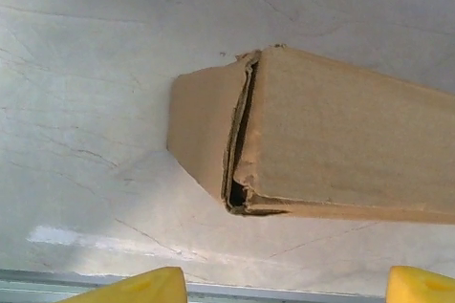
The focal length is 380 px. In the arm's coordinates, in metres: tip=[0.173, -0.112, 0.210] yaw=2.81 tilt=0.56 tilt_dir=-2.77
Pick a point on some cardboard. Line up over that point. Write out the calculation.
Cardboard: at (290, 131)
Spot straight below the gripper: (166, 168)
Offset right in the image ≈ 0.015 m
Offset up in the image ≈ 0.036 m
Image right, in the arm's axes = (cos(yaw), sin(yaw)) = (cos(2.81), sin(2.81)) = (-0.946, 0.326)
Image up, in the arm's axes = (-sin(yaw), cos(yaw)) = (-0.326, -0.946)
Move = offset right × image right + offset up × image up = 0.015 × (-0.946, 0.326) + 0.036 × (-0.326, -0.946) = (-0.026, -0.029) m
Target = tip + move = (0.173, -0.112) + (-0.026, -0.029) = (0.147, -0.141) m
Length of the move = √((-0.026)² + (-0.029)²) = 0.039 m
Already lined up (within 0.02 m)? 0.039 ≥ 0.02, so no
